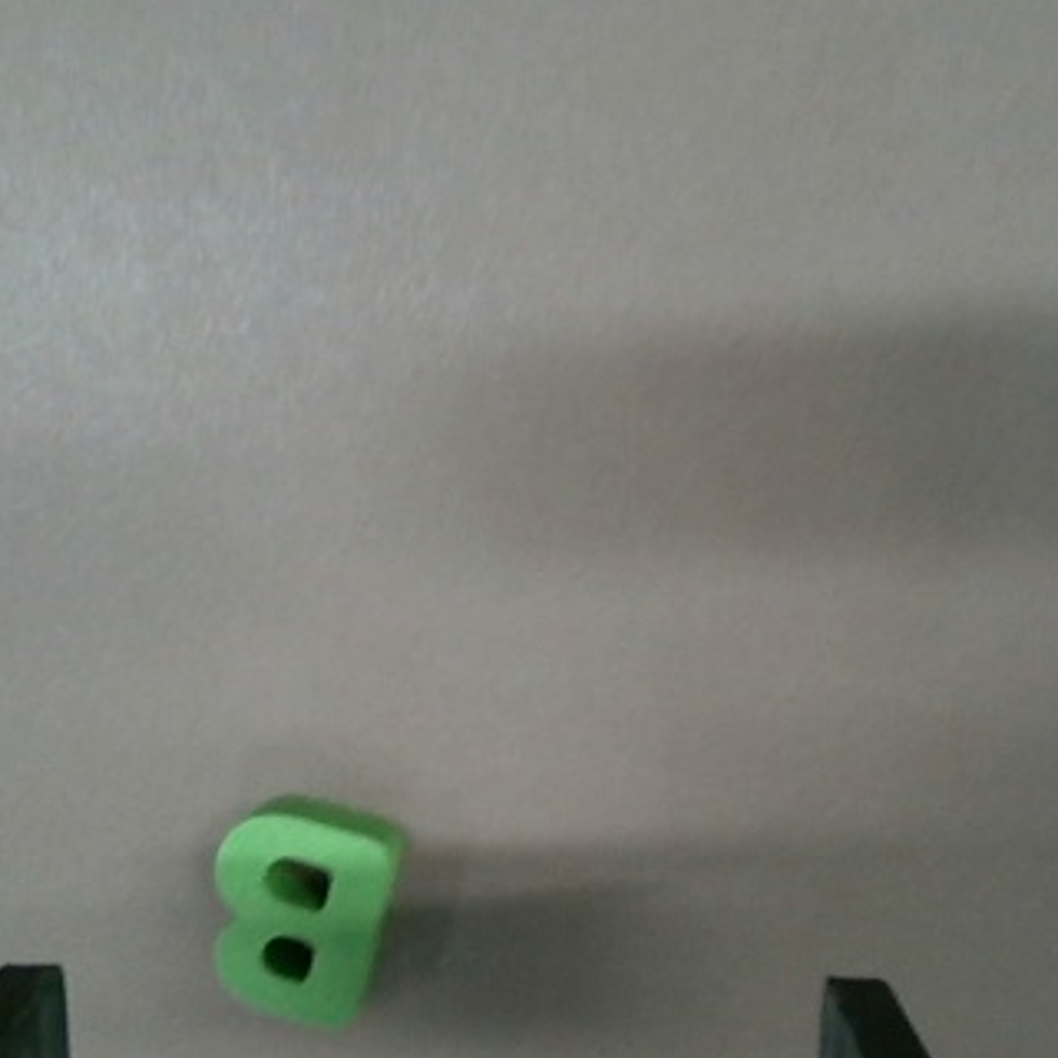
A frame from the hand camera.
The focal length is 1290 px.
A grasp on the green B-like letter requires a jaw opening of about 2.5 cm.
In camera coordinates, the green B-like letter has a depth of 19.5 cm.
